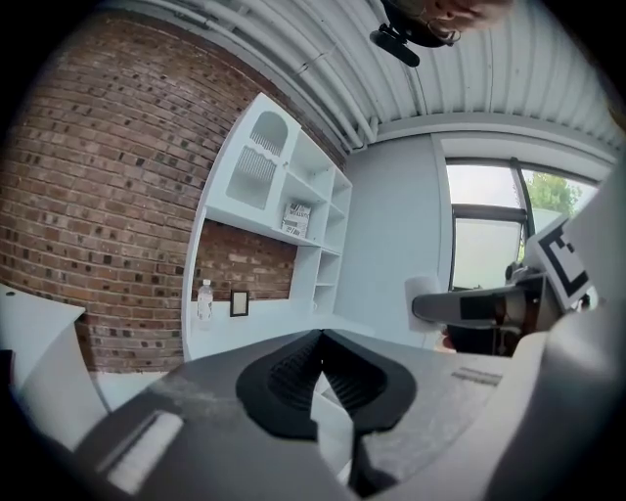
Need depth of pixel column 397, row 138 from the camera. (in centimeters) About 129.2 centimeters from the camera.
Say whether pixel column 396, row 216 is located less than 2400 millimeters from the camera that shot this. Yes.
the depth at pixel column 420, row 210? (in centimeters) I'd say 110.5 centimeters.
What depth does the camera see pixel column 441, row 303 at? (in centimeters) Somewhere near 10.9 centimeters.
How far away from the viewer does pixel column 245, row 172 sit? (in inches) Looks like 20.6 inches.
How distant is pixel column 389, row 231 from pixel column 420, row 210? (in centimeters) They're about 32.7 centimeters apart.
